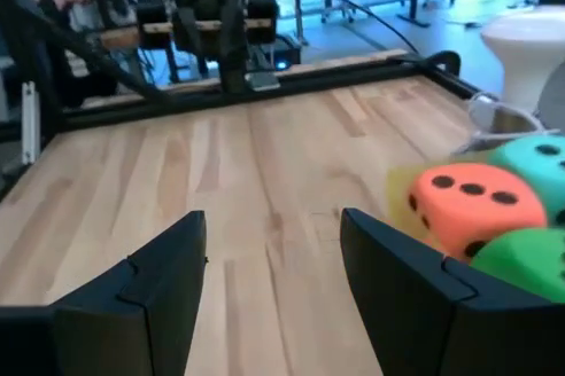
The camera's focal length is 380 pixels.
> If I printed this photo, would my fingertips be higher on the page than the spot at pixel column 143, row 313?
Yes.
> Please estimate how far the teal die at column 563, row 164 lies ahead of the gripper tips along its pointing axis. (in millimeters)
161
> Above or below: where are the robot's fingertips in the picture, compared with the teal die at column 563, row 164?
Below.
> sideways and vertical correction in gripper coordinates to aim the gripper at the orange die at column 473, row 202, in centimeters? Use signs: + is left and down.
-15.6, 6.3
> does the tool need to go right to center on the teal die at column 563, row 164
Yes.
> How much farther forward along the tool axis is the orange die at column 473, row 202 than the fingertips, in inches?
6.0
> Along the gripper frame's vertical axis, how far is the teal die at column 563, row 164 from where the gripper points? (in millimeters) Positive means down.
37
